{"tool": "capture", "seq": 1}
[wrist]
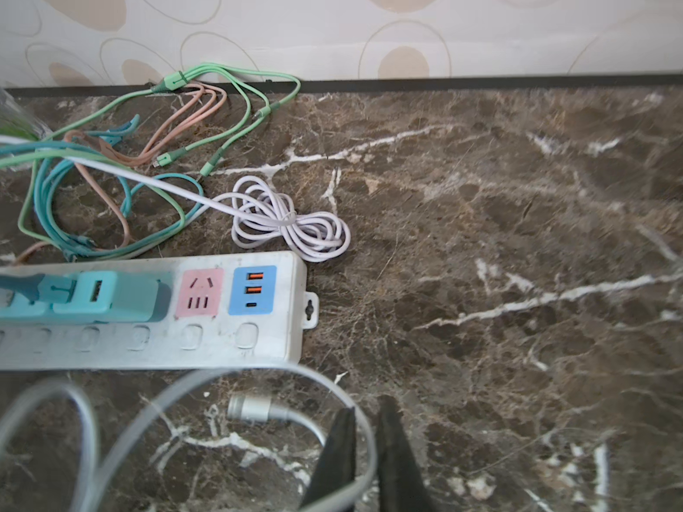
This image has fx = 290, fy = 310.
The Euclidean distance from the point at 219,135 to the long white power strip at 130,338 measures 19.5 cm.
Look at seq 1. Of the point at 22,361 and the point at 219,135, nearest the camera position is the point at 22,361.
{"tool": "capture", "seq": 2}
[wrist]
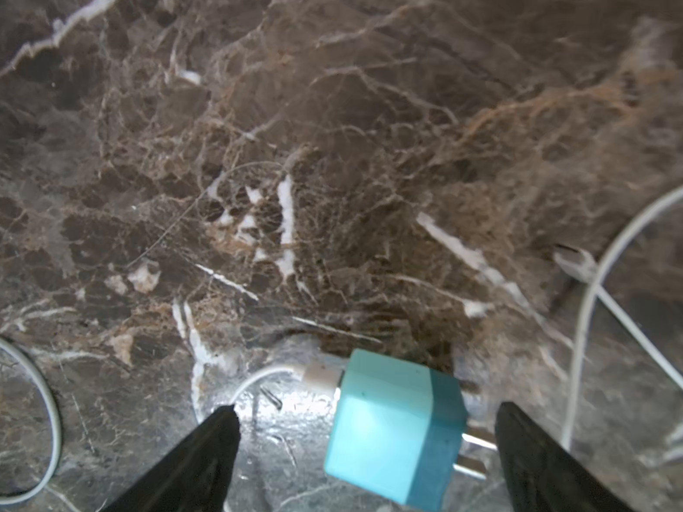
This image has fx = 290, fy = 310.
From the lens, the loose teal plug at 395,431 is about 10.2 cm away.
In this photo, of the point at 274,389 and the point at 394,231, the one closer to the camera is the point at 394,231.
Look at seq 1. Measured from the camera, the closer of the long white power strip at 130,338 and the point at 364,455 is the point at 364,455.
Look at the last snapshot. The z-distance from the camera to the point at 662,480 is 11.0 cm.
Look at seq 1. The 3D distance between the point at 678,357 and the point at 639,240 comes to 7.9 cm.
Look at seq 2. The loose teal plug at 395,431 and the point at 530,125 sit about 11.2 cm from each other.
